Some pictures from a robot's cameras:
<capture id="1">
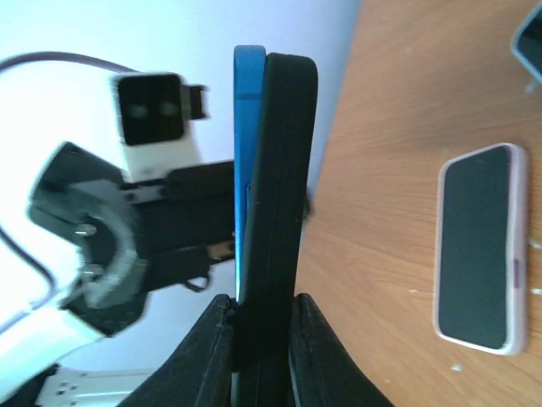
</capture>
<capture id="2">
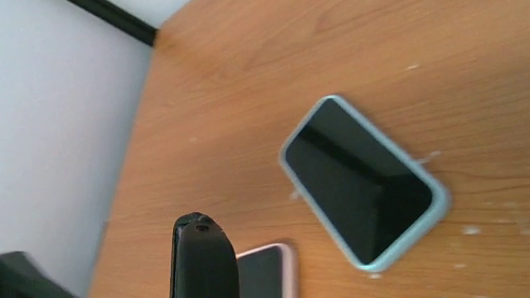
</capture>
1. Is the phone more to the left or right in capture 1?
right
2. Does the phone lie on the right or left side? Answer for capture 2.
right
